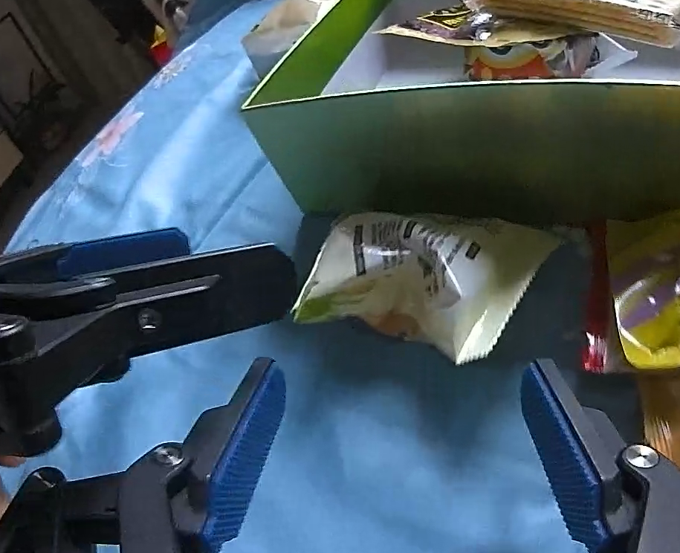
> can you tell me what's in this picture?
black gripper jaws with blue pads are near a pale snack packet on a blue cloth, with a green open box of more packets behind it.
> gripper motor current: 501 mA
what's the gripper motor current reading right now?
the gripper motor current is 501 mA.
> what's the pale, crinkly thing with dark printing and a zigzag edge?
a snack packet
> what is distance of the cracker pack at pixel (x=583, y=2) to the camera
14.8 centimeters
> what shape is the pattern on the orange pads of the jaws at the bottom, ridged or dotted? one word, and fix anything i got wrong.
blue
